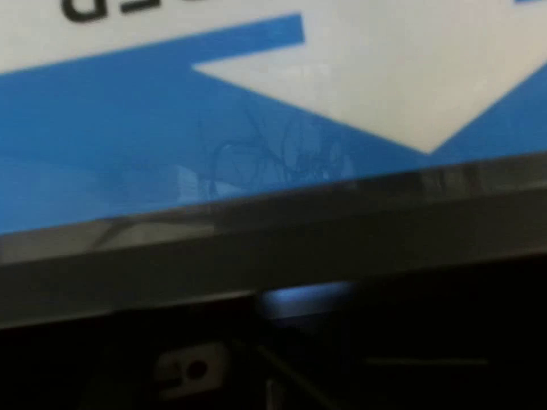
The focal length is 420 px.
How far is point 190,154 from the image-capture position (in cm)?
10.2

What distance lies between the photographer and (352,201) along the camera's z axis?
0.314 ft

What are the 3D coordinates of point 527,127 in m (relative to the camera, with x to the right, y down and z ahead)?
(0.056, -0.017, 0.090)

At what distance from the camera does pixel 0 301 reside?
0.362 feet

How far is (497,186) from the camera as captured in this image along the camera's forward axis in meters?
0.09

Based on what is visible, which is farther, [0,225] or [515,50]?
[0,225]

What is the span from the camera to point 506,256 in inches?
3.56

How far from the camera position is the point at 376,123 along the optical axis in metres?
0.10

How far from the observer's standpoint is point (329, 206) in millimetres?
97

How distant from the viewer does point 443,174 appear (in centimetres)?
9.3

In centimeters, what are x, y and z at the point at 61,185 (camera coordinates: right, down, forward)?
(-5.3, -0.5, 10.8)

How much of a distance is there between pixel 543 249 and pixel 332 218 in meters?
0.05

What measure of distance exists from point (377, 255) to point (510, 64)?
5.2cm

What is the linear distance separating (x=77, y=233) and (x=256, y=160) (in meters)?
0.05

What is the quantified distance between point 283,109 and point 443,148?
0.04 m

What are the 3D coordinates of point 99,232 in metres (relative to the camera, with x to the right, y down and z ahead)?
(-0.043, 0.007, 0.106)

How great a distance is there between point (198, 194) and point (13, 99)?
54mm

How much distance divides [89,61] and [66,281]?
5.5 cm

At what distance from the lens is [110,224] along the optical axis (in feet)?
0.35

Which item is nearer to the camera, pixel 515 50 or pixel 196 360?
pixel 515 50
